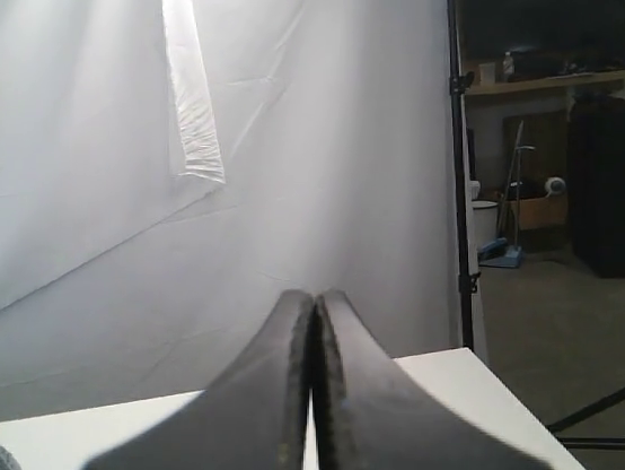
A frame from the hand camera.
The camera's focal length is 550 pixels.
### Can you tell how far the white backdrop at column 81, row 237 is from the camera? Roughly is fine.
110 cm from the camera.

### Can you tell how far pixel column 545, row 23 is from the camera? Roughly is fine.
350 cm from the camera.

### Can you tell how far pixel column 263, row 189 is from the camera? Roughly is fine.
116 cm from the camera.

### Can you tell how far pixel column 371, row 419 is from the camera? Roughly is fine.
7 cm from the camera.

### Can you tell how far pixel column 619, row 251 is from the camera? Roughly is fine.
293 cm from the camera.

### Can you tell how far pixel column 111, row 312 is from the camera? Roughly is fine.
115 cm from the camera.

